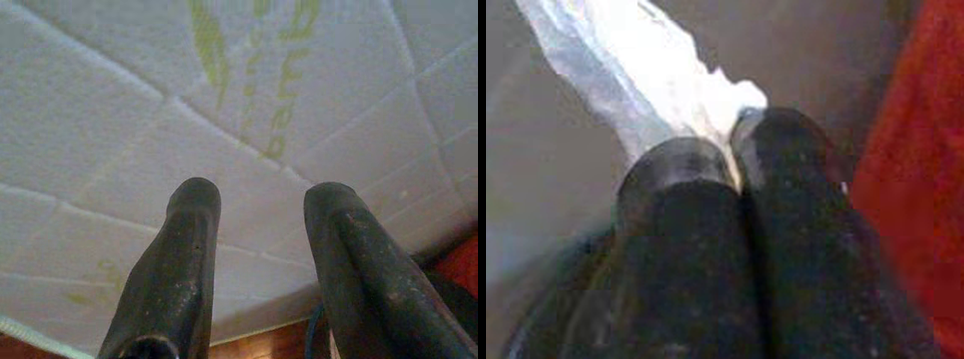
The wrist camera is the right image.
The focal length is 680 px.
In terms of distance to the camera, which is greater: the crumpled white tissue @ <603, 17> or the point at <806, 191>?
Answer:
the crumpled white tissue @ <603, 17>
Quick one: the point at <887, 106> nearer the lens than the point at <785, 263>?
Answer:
no
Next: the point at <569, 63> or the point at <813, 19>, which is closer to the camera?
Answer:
the point at <569, 63>
